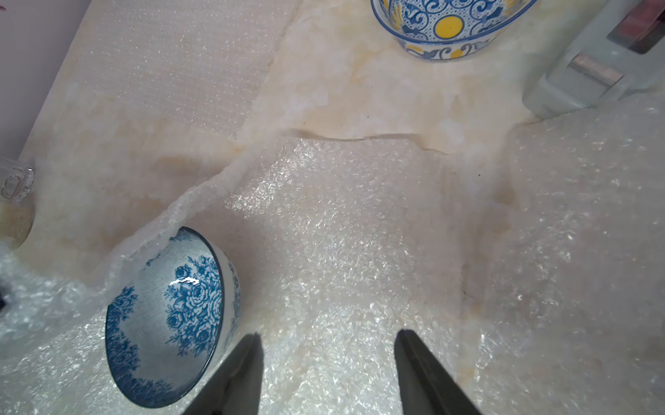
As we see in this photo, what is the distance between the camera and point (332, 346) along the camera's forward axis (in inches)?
8.13

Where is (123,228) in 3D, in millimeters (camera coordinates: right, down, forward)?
(-257, 24, 317)

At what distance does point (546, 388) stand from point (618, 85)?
0.18 meters

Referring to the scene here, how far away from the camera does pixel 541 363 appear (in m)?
0.16

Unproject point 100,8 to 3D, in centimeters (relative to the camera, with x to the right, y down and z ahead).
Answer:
(-47.0, -37.5, 50.9)

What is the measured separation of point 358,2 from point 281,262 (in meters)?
0.28

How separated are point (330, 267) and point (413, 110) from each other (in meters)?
0.15

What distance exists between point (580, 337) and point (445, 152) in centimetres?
14.1

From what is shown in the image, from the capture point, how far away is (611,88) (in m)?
0.16

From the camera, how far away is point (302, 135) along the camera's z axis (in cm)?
26.6

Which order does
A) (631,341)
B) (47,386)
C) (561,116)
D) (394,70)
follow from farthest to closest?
(47,386), (394,70), (561,116), (631,341)

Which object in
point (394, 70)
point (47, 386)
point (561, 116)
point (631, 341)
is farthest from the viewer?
point (47, 386)

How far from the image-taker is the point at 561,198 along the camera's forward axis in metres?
0.18

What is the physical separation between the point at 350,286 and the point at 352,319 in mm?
23

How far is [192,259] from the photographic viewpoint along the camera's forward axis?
234mm

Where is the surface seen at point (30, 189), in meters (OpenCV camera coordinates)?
(-0.491, -0.028, 0.415)

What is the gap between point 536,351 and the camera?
166mm

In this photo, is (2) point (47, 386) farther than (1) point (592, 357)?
Yes

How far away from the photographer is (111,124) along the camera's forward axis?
38.5 cm

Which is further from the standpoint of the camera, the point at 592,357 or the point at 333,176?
the point at 333,176

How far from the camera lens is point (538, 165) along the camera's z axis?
19.1cm

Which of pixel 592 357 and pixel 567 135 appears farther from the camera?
pixel 567 135

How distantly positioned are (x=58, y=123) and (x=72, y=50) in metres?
0.17
